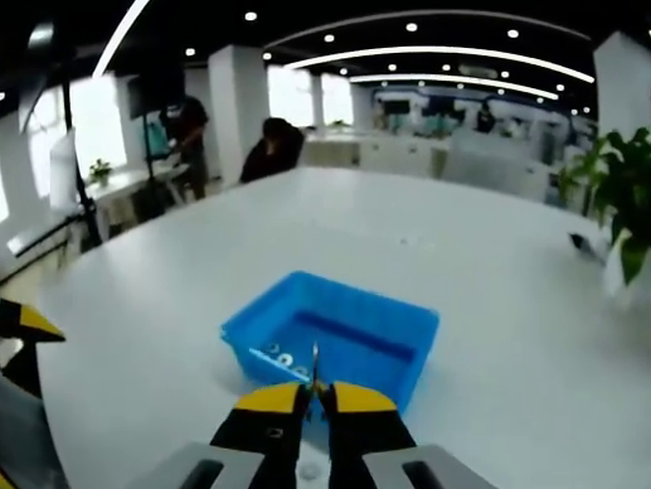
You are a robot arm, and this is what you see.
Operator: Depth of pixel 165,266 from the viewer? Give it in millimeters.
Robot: 439
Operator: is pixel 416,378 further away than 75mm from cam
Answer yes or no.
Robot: Yes.
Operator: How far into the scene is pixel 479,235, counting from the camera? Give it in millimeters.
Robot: 498
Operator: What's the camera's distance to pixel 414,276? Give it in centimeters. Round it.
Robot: 38
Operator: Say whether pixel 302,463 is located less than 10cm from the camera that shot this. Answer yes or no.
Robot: No.
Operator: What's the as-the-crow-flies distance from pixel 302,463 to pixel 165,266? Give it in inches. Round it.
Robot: 17
